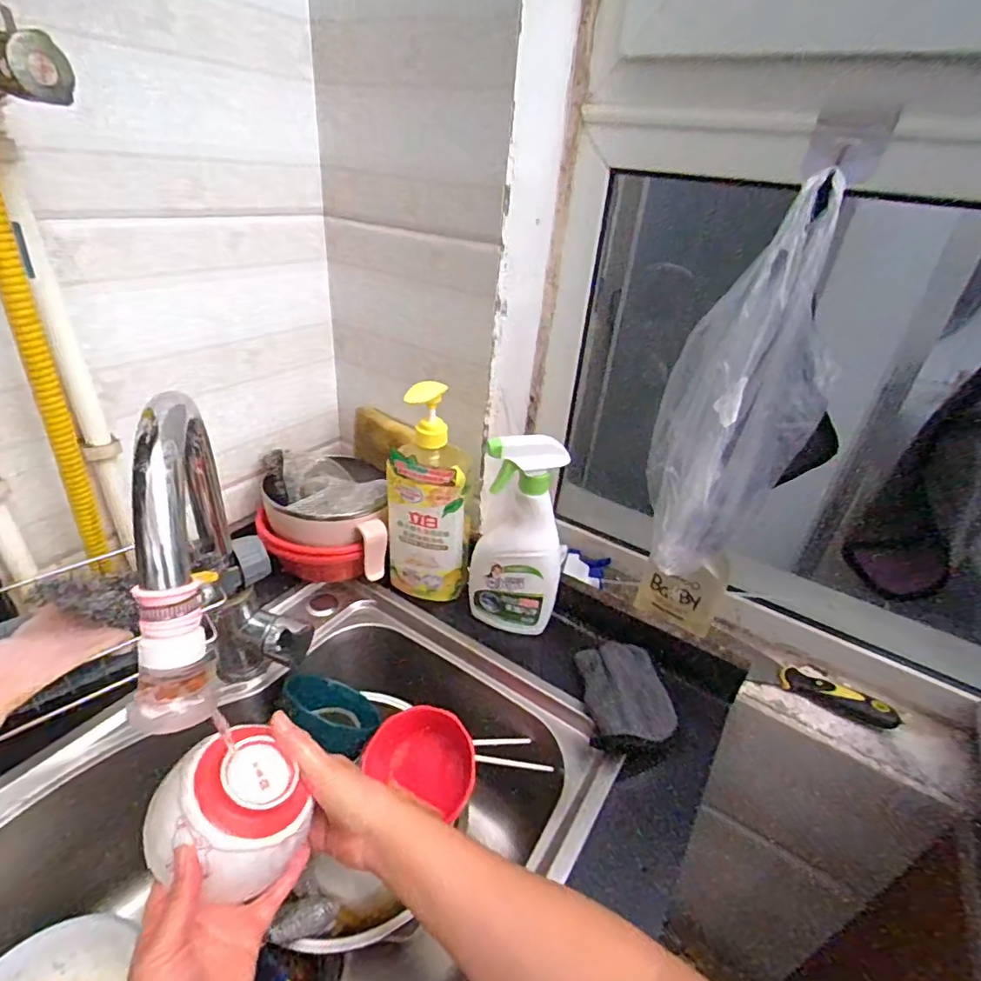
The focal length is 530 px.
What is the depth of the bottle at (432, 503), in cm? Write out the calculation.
Edges: (424, 380), (432, 601)
Actual size across the line of sight ≈ 25.8 cm
Size in pixels = √((432 − 424)² + (601 − 380)²) = 221 px
Depth = focal length × actual size ÷ size in pixels = 530 × 25.8 ÷ 221 = 61.9 cm
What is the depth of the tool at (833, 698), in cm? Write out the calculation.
Edges: (778, 673), (900, 725)
Actual size across the line of sight ≈ 14.4 cm
Size in pixels = √((900 − 778)² + (725 − 673)²) = 133 px
Depth = focal length × actual size ÷ size in pixels = 530 × 14.4 ÷ 133 = 57.4 cm
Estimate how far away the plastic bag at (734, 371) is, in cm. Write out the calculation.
Edges: (837, 168), (666, 574)
Actual size across the line of sight ≈ 41.7 cm
Size in pixels = √((837 − 666)² + (574 − 168)²) = 441 px
Depth = focal length × actual size ÷ size in pixels = 530 × 41.7 ÷ 441 = 50.1 cm
